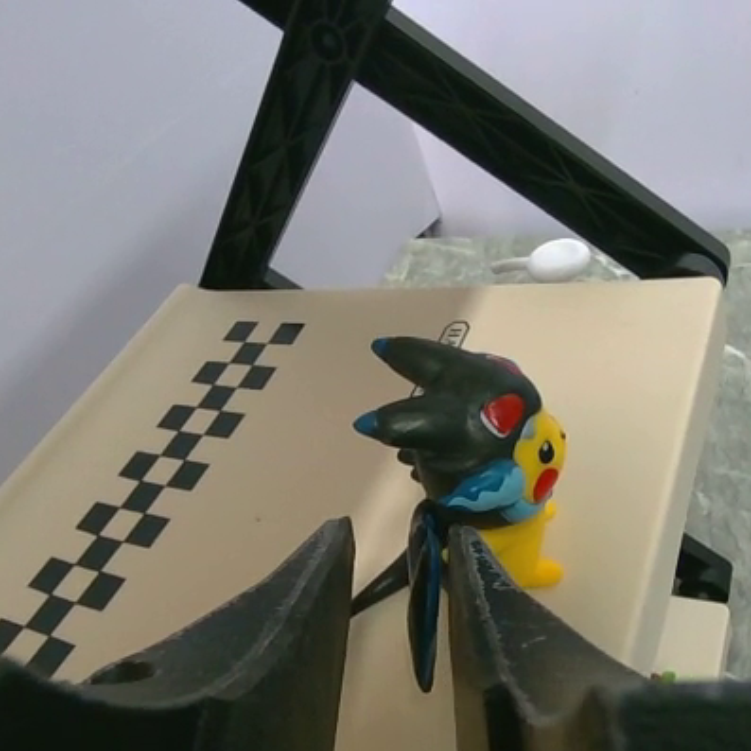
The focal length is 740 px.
Where is the cream board located at column 156, row 506 left-right relative to the gripper fingers, and how far? Tell me briefly.
Around 3.5 inches left.
What's the approach distance from the fingertips to the cream board located at column 156, row 506? Tell me briefly.
About 2.5 inches along the axis.
What is the fingertip distance to the dark blue-yellow winged toy located at column 475, row 436? Tell me briefly.
Roughly 1.0 inches.
